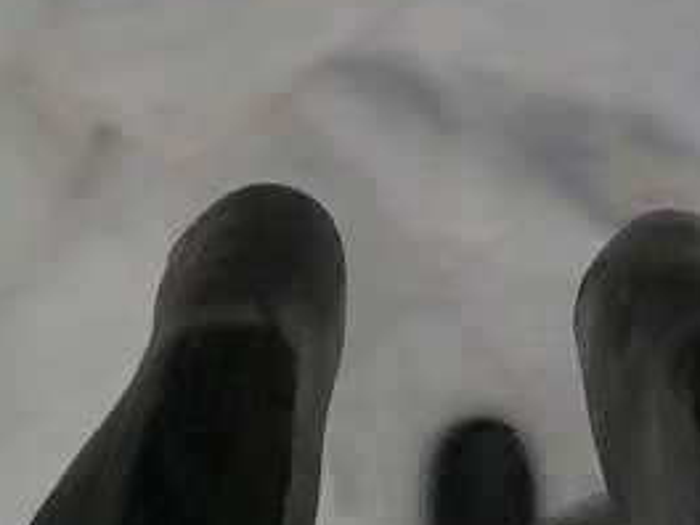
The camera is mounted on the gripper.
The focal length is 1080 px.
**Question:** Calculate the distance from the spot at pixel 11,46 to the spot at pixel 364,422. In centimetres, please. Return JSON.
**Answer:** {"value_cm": 33.1}

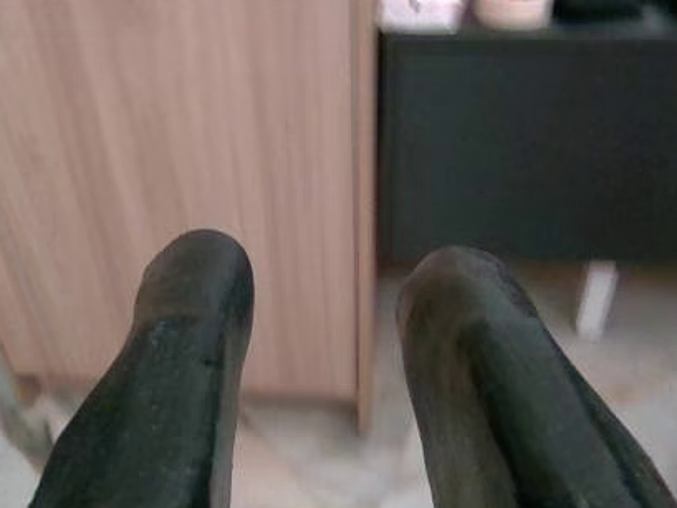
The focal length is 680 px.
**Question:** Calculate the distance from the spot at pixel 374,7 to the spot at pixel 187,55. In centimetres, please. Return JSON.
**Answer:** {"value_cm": 20.7}

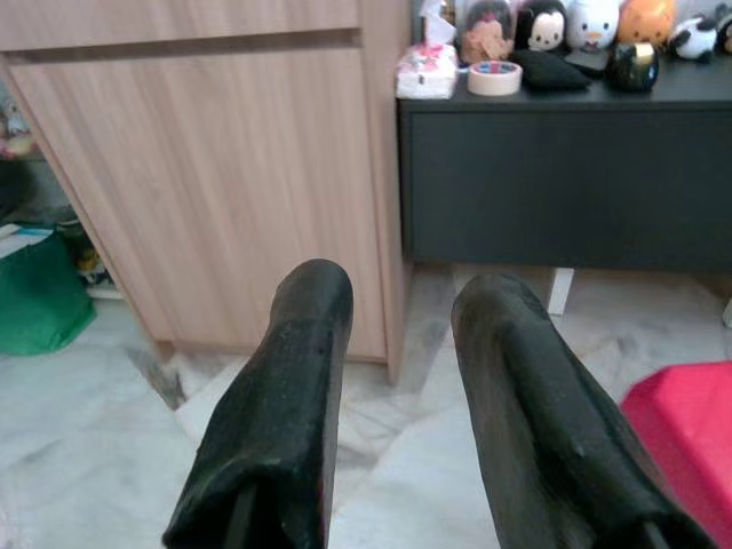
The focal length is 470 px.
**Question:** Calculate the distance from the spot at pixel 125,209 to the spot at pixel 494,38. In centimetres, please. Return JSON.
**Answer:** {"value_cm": 76.6}

